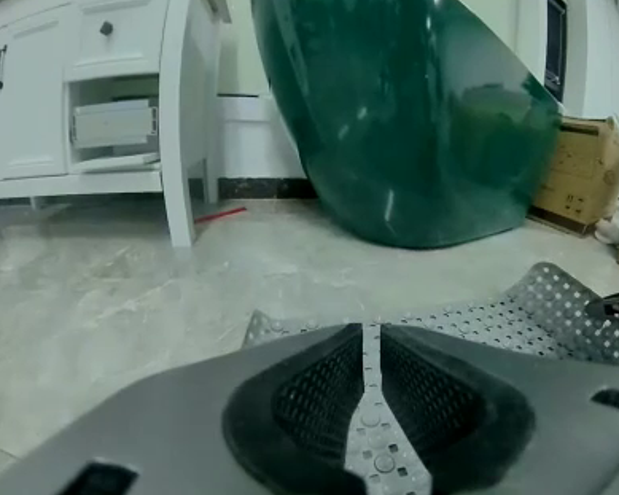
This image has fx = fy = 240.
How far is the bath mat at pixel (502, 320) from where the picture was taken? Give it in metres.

0.351 m

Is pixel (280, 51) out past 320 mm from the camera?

yes

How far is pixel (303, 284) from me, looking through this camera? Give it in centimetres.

51.2 cm

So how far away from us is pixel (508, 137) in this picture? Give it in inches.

18.7 in

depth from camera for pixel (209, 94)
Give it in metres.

0.831 m

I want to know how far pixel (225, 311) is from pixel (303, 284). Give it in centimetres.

16.0 cm

